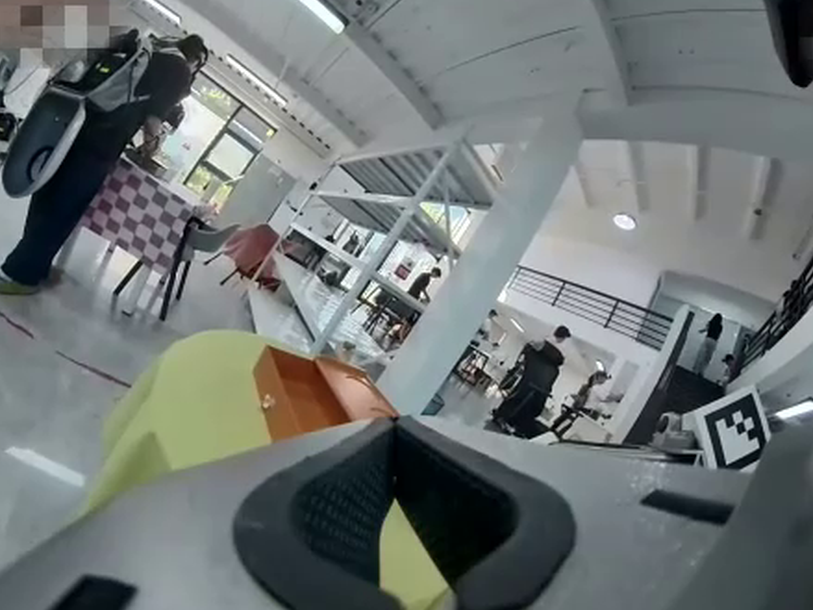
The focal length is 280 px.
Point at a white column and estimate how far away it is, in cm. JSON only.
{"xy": [428, 355], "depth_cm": 148.9}
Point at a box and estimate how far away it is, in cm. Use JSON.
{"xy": [304, 393], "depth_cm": 51.1}
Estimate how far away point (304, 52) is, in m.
3.11
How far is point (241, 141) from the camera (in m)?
4.23
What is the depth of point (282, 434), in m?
0.34
